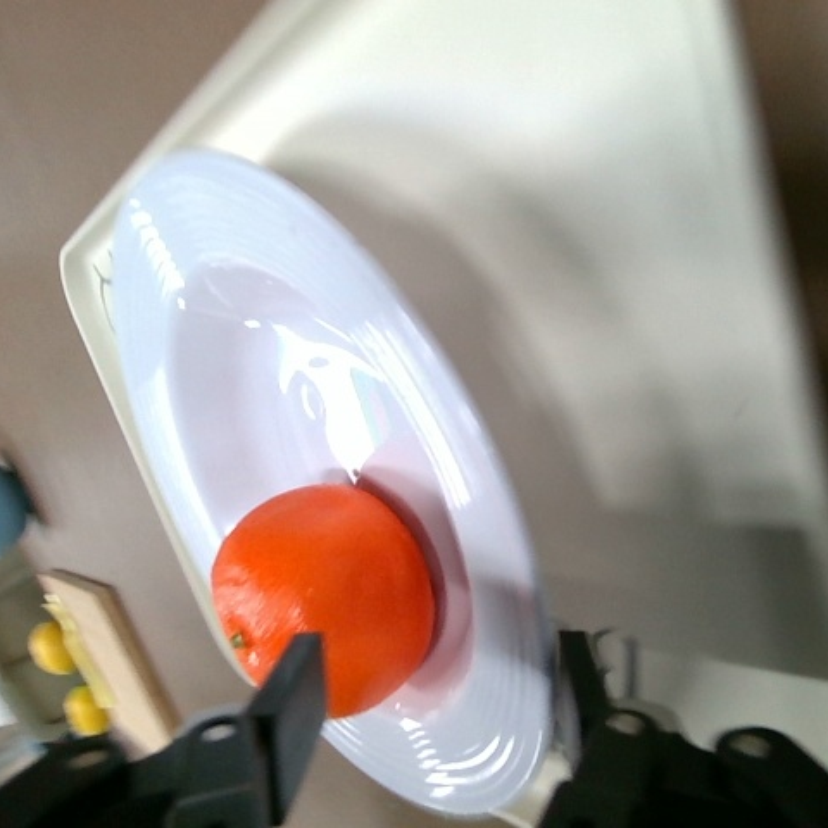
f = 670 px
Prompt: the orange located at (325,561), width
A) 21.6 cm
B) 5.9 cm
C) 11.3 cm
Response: B

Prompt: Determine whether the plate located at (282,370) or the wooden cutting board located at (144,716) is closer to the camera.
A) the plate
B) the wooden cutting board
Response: A

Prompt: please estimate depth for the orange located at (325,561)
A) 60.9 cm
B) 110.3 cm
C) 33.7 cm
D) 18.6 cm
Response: D

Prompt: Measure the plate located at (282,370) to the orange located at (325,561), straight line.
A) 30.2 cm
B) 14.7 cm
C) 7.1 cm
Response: C

